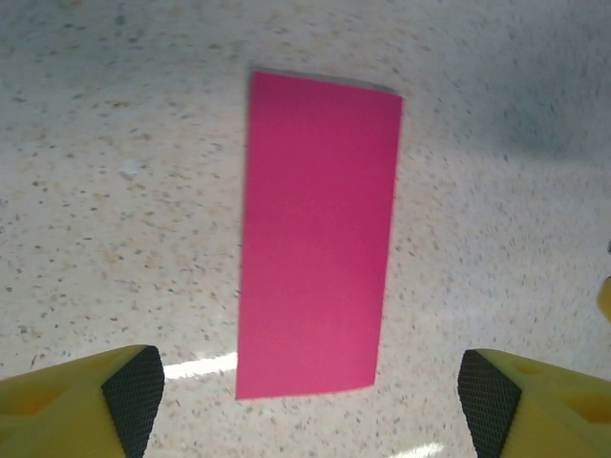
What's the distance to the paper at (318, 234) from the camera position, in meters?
Roughly 0.228 meters from the viewpoint.
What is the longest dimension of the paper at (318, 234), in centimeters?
19.6 centimeters end to end.
